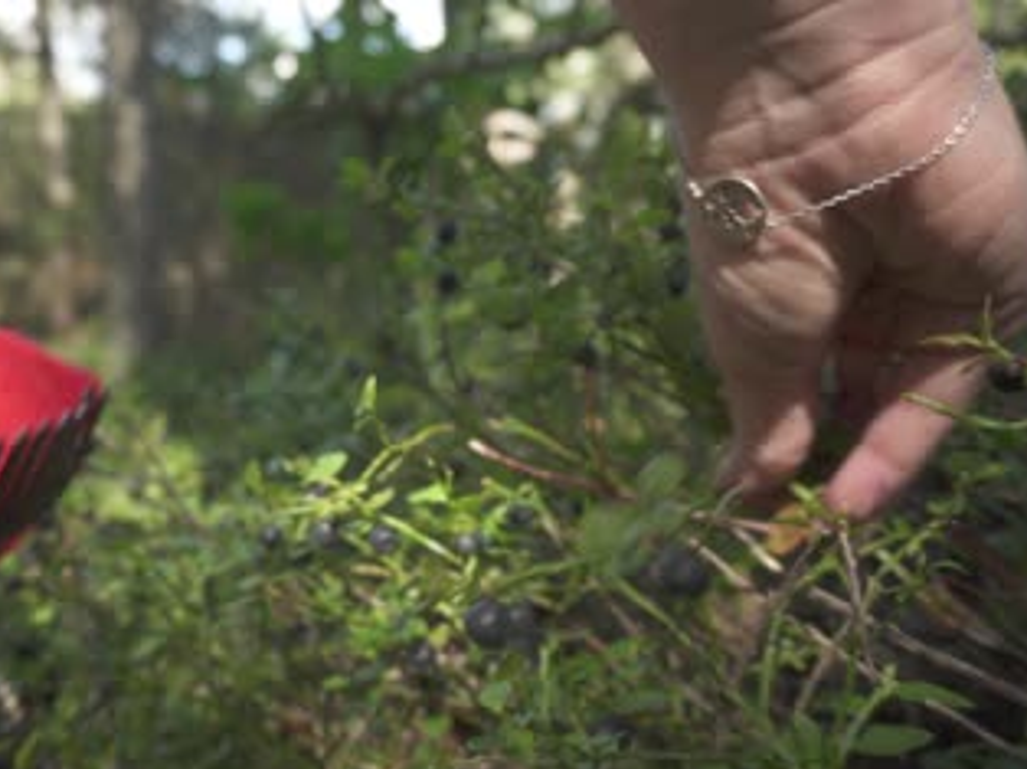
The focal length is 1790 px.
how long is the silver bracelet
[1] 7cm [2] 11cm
1
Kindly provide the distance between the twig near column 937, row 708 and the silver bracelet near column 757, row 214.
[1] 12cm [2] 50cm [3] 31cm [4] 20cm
1
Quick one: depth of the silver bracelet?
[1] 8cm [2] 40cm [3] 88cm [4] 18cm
2
